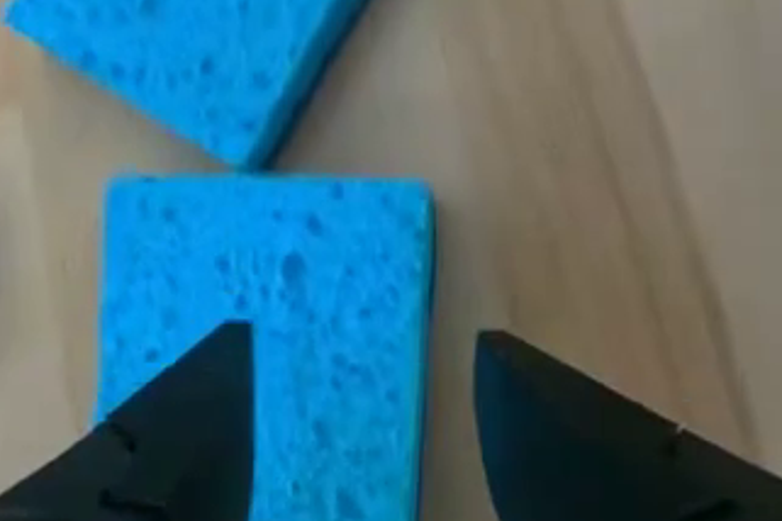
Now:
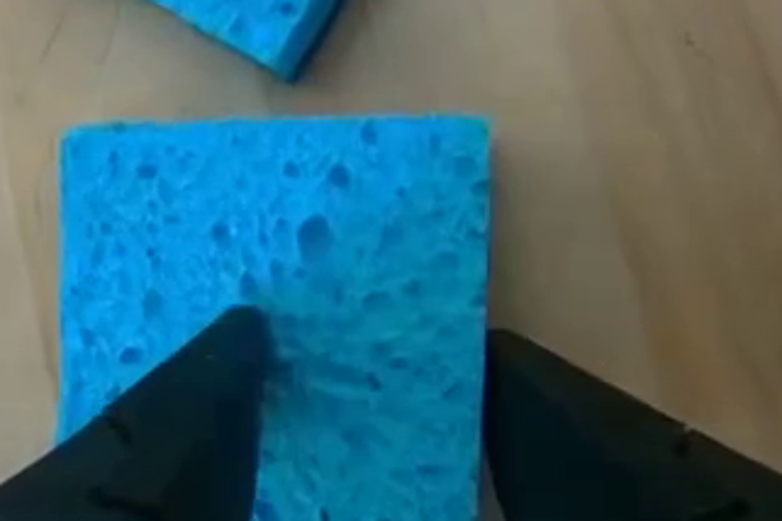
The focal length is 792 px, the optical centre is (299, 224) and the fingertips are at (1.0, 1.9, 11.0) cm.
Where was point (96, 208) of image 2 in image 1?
[130, 242]
